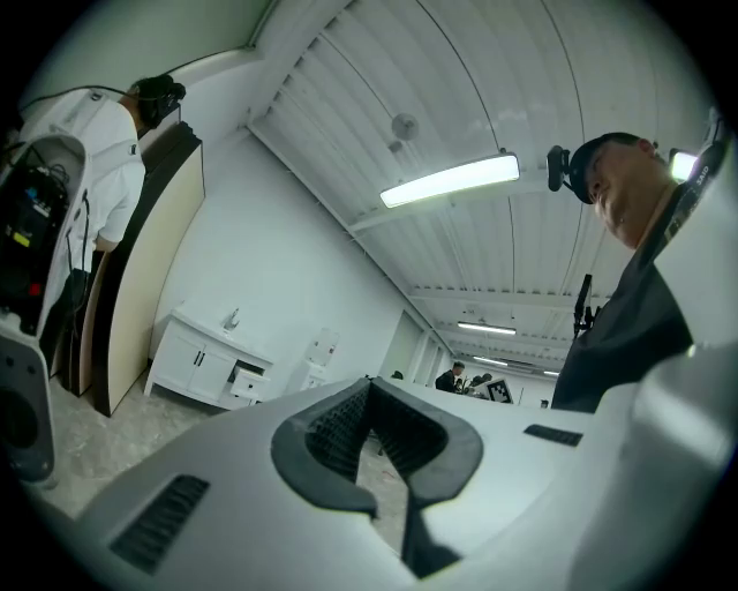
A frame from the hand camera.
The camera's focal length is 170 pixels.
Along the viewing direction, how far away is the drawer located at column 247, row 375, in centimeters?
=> 121.2 cm
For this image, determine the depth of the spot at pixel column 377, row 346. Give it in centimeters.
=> 344.2 cm
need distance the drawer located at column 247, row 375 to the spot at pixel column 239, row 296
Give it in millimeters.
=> 930 mm
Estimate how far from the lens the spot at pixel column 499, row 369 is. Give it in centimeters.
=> 456.1 cm
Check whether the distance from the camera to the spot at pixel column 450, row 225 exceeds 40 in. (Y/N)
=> Y
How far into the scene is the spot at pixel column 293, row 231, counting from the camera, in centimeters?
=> 211.3 cm
